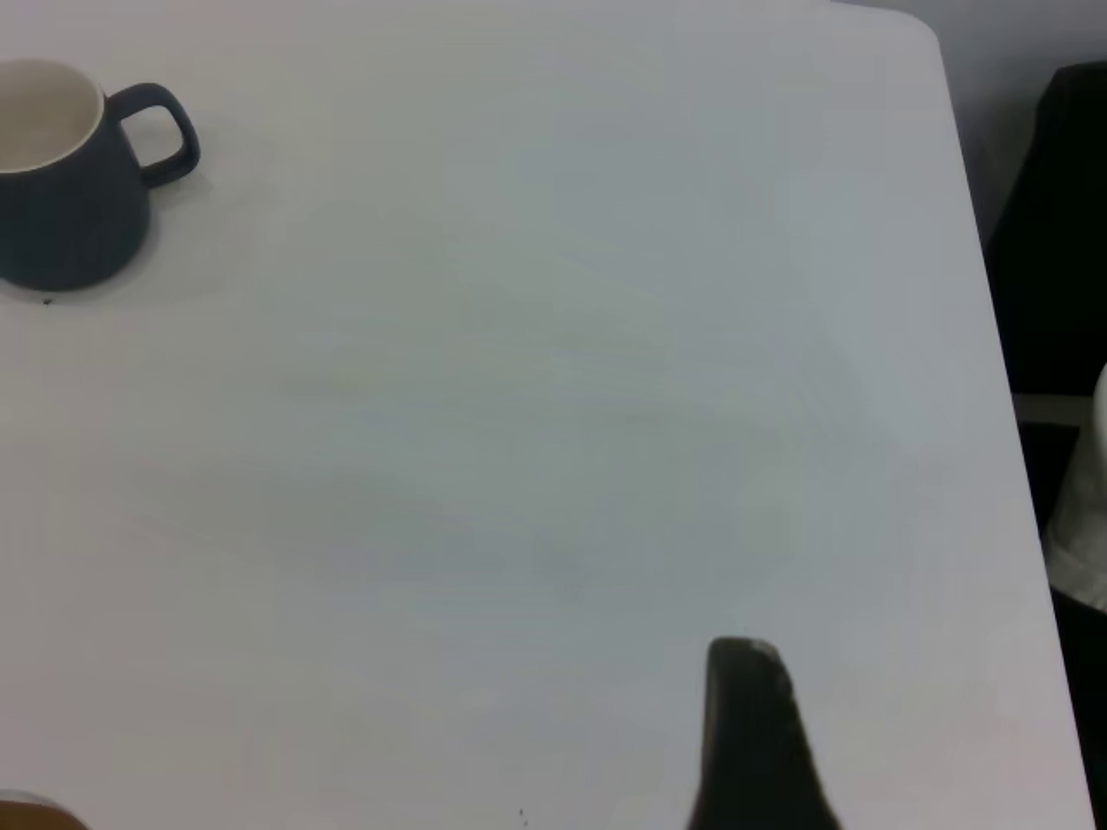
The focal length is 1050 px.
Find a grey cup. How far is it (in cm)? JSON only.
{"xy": [70, 189], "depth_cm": 48.9}
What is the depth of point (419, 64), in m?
0.647
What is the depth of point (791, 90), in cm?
66.6
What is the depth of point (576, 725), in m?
0.454
